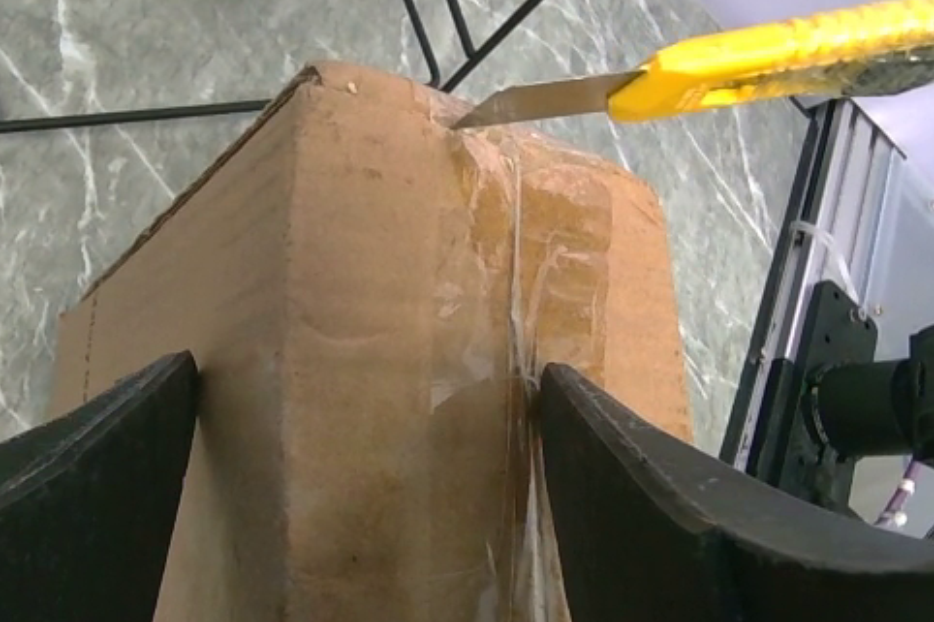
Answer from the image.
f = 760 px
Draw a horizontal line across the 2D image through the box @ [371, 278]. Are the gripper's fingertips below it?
Yes.

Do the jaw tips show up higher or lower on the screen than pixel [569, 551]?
In the 2D image, the jaw tips appear higher than pixel [569, 551].

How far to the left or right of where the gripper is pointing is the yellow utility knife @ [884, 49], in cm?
For the yellow utility knife @ [884, 49]: 9.0 cm to the right.

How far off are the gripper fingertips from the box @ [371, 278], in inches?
About 1.1 in from the box @ [371, 278].

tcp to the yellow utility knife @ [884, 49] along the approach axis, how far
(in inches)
1.4 in along the approach axis.

